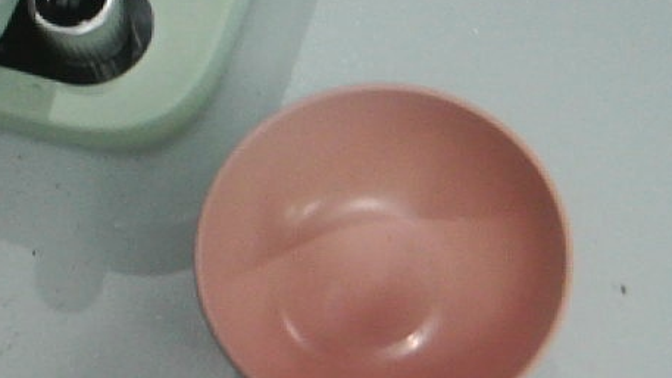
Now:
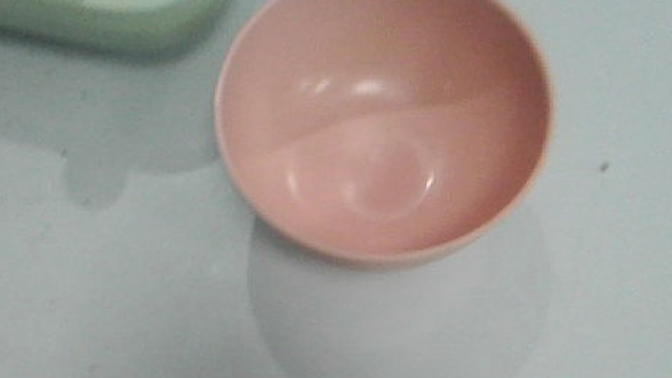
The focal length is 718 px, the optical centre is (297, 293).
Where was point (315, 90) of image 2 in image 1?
[306, 207]
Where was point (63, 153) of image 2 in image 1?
[33, 252]
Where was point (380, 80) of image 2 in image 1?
[377, 200]
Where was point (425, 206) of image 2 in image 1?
[416, 349]
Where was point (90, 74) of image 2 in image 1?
[64, 158]
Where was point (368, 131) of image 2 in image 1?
[361, 253]
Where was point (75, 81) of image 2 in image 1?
[47, 166]
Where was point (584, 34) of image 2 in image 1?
[610, 142]
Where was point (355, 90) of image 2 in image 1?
[349, 210]
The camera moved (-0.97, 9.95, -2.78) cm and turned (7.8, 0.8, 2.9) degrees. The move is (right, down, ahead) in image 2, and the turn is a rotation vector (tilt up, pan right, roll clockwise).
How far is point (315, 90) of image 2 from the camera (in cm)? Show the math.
In image 1: (306, 207)
Lens distortion: small
Corrected for the turn = (306, 207) rotated by (-7.8, -0.8, -2.9) degrees = (294, 305)
Disparity in y = 305 - 90 = 215 px
Pixels from centre = 305 - 293 = 12 px
Depth = (focal length * move down - pixels from centre * move ahead) / disparity = (718 * 9.95 - 12 * (-2.78)) / 215 = (7144.1 - (-33.36)) / 215 = 7177.46 / 215 = 33.4 cm
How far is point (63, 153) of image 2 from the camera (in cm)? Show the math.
In image 1: (33, 252)
Lens distortion: small
Corrected for the turn = (33, 252) rotated by (-7.8, -0.8, -2.9) degrees = (22, 364)
Disparity in y = 364 - 153 = 211 px
Pixels from centre = 364 - 293 = 71 px
Depth = (focal length * move down - pixels from centre * move ahead) / disparity = (718 * 9.95 - 71 * (-2.78)) / 211 = (7144.1 - (-197.38)) / 211 = 7341.48 / 211 = 34.8 cm
